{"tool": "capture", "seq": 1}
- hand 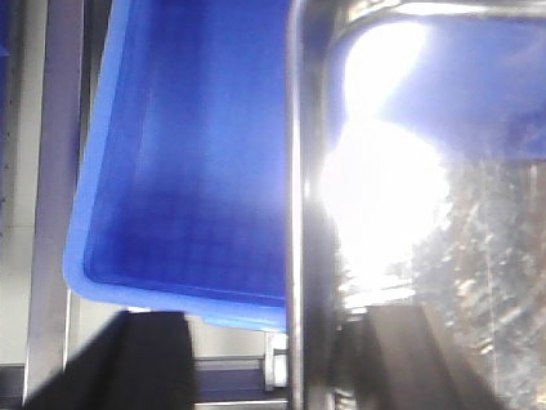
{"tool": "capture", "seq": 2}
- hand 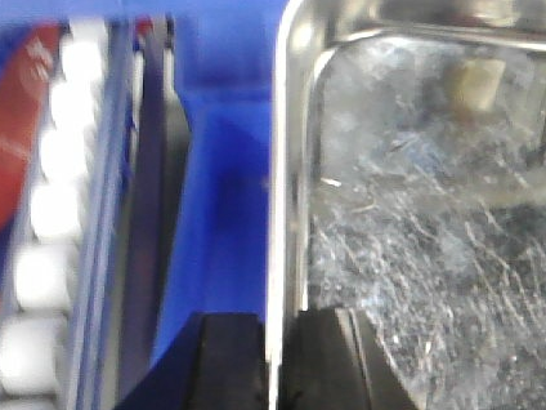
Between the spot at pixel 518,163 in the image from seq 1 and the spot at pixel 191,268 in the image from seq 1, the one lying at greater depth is the spot at pixel 191,268 in the image from seq 1.
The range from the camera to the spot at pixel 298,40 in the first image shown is 4.9 inches.
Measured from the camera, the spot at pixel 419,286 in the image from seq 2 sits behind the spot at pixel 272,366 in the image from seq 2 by 2.6 inches.
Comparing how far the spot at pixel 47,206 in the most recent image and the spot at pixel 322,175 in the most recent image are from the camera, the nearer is the spot at pixel 322,175 in the most recent image.
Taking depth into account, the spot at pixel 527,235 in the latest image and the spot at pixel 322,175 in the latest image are 2.3 inches apart.
